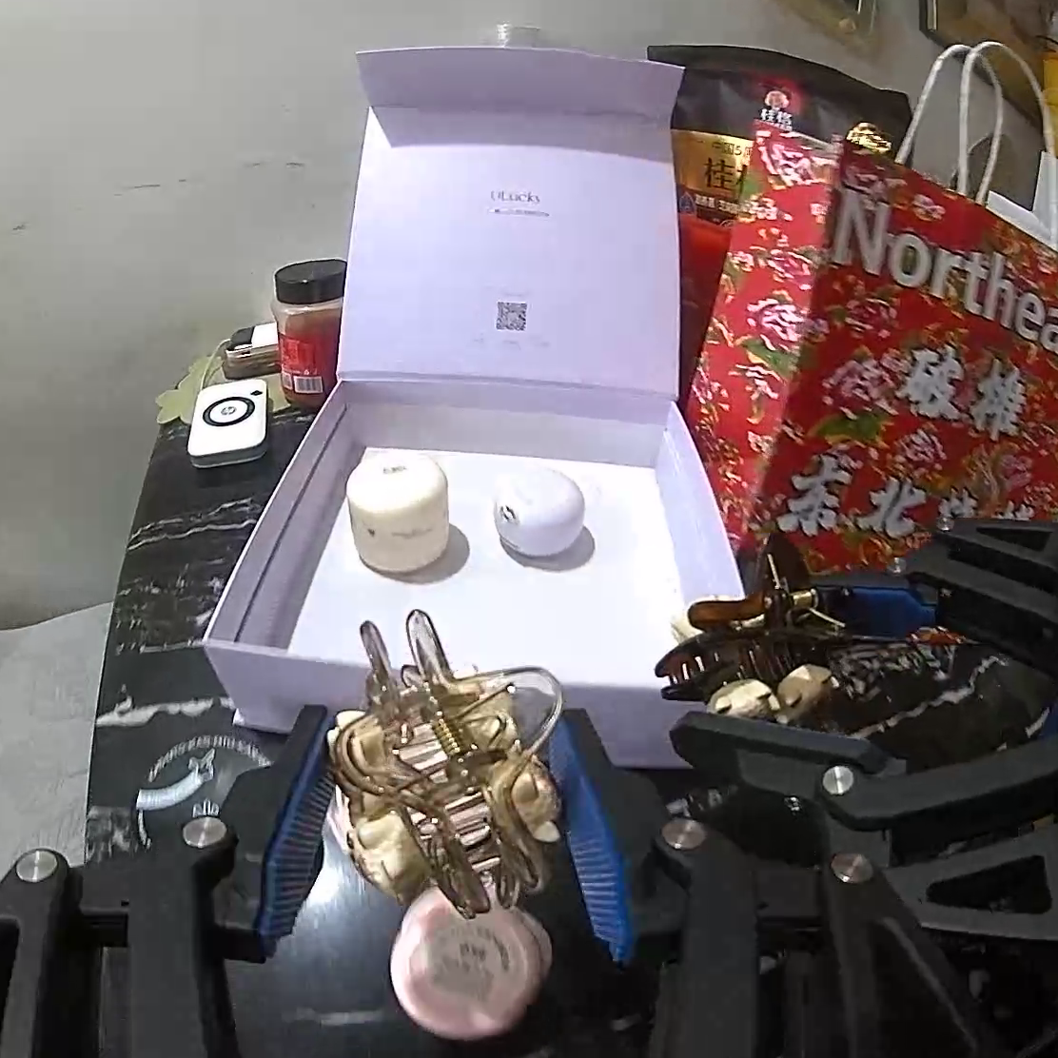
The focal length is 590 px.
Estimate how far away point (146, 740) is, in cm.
24.5
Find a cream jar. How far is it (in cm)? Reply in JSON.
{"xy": [396, 515], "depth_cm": 28.9}
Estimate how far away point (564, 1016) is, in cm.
16.3
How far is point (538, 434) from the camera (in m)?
0.380
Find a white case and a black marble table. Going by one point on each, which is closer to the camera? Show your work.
White case: at (538, 515), depth ≈ 30.0 cm
Black marble table: at (180, 545), depth ≈ 34.2 cm
Depths: 30.0 < 34.2
Closer: white case
